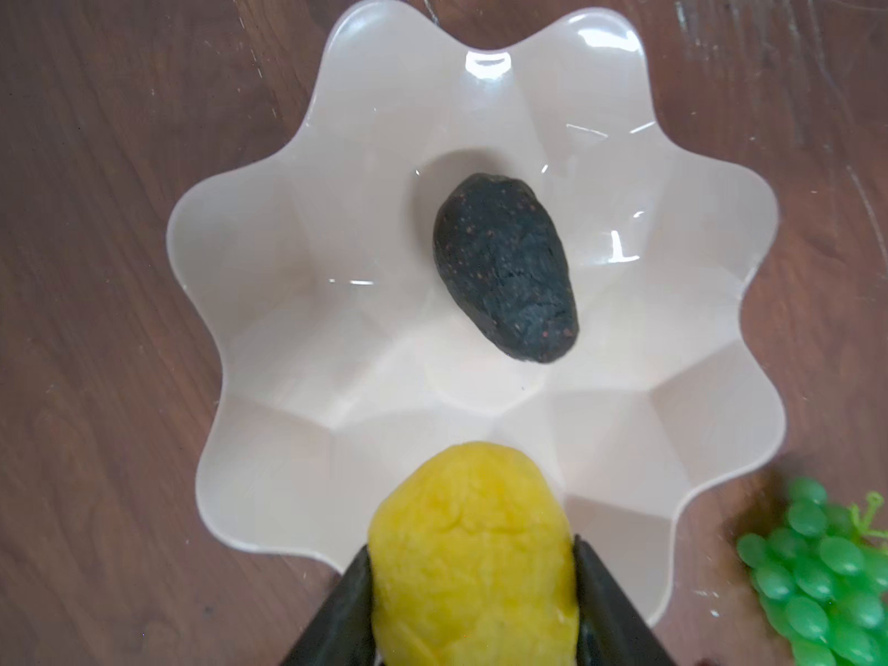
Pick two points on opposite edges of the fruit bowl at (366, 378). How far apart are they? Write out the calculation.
Actual size ≈ 24.2 cm
Opposite edges: (189, 296), (739, 320)
Size in the image = √((739 - 189)² + (320 - 296)²) = 551 px
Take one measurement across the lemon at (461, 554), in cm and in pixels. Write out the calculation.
Actual size ≈ 4.5 cm
Opposite edges: (369, 554), (572, 554)
Size in the image = 572 - 369 = 203 px
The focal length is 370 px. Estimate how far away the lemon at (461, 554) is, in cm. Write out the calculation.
Distance from the camera = focal length · actual size / size in the image = 370 · 4.5 / 203 = 8.2 cm
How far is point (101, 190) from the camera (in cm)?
18.6
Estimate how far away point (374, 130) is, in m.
0.17
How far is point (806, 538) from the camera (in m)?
0.22
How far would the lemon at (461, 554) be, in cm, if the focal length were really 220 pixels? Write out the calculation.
Distance from the camera = focal length · actual size / size in the image = 220 · 4.5 / 203 = 4.9 cm
